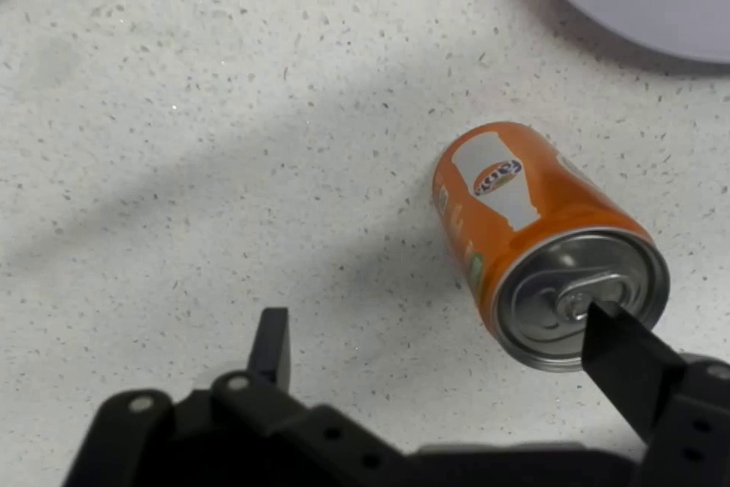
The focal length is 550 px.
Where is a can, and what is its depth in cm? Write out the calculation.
Pixel: (555, 253)
Edge pixels: (468, 281), (610, 200)
Apparent span = sqrt((610 - 468)^2 + (281 - 200)^2) = 163 px
Physical span: about 5.0 cm
Distance from the camera = focal length * physical span / apparent span = 550 * 5.0 / 163 = 16.9 cm
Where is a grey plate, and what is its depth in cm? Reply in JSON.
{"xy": [711, 31], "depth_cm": 21.5}
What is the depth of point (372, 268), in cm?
28.3
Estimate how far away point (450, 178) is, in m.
0.227
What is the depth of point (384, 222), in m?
0.269
